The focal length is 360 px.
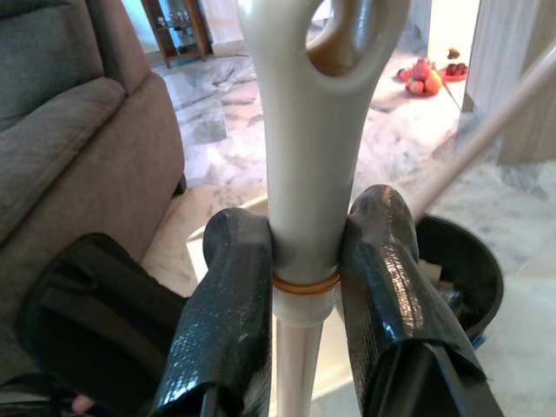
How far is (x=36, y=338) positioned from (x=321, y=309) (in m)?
0.691

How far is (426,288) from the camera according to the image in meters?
0.063

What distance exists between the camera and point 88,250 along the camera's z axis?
729 millimetres

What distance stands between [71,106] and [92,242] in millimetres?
331

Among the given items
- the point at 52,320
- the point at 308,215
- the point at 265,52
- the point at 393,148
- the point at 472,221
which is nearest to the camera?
the point at 265,52

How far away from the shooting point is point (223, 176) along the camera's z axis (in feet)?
4.703

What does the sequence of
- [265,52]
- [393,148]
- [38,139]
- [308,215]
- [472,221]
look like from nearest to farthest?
[265,52] → [308,215] → [38,139] → [472,221] → [393,148]

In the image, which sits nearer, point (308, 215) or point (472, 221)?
point (308, 215)

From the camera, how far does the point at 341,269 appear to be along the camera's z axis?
89 mm

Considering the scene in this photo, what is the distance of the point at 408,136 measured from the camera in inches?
55.19

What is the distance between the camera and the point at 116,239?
88.9 centimetres

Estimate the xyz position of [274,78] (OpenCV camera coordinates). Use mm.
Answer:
(-1, -22, 63)

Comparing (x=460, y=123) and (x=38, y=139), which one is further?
(x=460, y=123)

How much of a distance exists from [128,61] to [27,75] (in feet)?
0.821

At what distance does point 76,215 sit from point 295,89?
85.2cm

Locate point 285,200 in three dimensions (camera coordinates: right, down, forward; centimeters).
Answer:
(0.1, -0.1, 8.2)

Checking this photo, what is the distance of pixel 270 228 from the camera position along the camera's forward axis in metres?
0.092

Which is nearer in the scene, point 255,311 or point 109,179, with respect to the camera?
point 255,311

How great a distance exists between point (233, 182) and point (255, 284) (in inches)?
52.87

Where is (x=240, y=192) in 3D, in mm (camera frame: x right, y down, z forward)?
(-155, -50, 1334)

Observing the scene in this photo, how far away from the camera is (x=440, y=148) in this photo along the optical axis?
130.5 centimetres

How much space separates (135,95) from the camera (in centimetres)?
101.8

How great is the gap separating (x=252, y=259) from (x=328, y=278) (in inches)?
1.33
